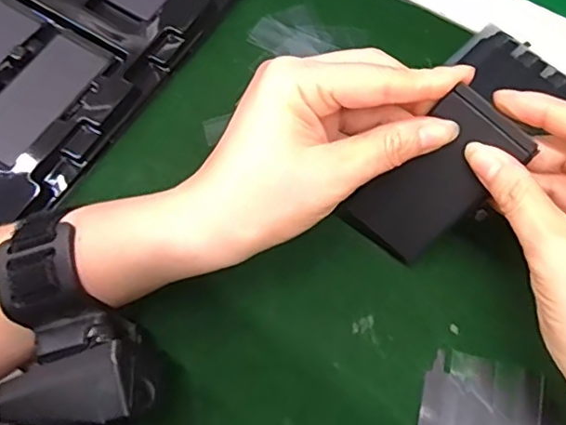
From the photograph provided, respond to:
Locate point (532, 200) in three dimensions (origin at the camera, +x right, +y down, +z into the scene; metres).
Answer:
(0.098, -0.006, 0.222)

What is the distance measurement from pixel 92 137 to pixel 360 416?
207 mm

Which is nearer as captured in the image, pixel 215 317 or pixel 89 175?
pixel 215 317

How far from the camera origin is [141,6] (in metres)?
0.365

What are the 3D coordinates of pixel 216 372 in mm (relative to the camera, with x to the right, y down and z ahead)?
(-31, 74, 293)

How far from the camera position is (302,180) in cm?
22.7

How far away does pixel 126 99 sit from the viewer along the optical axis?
13.39 inches

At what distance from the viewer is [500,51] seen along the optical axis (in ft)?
1.073

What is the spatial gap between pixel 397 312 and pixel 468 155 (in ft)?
0.305

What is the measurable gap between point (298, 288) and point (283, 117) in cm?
10.8

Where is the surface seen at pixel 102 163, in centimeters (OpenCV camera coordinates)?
(-10.4, -3.1, 34.3)

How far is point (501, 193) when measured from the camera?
0.761ft

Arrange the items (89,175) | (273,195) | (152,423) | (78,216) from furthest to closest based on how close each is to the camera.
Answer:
1. (89,175)
2. (152,423)
3. (78,216)
4. (273,195)

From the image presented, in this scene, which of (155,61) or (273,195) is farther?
(155,61)

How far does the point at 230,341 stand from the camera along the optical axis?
0.978 ft

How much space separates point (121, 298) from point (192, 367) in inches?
2.24

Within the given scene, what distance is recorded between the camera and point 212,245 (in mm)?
237

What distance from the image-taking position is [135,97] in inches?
13.50

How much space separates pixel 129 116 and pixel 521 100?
0.223 metres

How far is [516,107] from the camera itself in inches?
8.98

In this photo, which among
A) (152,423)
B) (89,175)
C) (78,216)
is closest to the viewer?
(78,216)

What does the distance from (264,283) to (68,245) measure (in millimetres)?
102

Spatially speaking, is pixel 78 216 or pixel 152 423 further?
pixel 152 423
